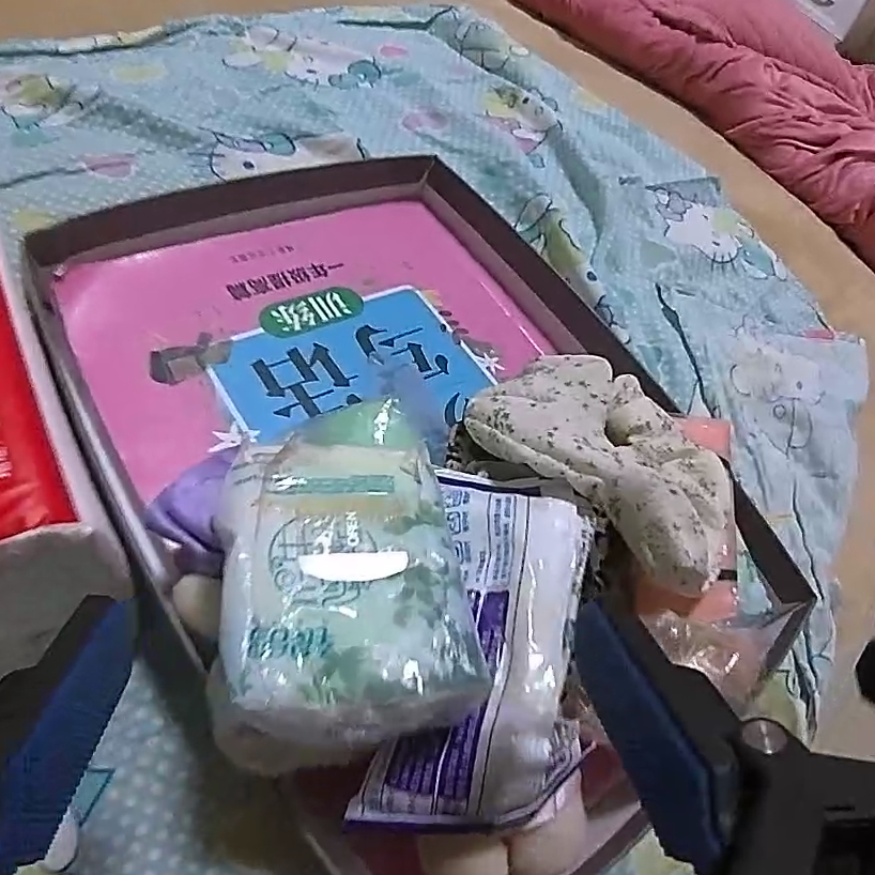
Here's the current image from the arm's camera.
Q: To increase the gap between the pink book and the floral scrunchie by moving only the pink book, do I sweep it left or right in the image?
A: Left
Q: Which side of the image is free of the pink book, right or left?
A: Right
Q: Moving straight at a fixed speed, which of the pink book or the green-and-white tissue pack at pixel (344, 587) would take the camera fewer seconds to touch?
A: The green-and-white tissue pack
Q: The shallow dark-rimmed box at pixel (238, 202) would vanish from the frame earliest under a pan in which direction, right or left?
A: Right
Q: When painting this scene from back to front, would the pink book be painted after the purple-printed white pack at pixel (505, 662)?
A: No
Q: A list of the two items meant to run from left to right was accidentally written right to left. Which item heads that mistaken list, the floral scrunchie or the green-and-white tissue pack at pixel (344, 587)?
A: The floral scrunchie
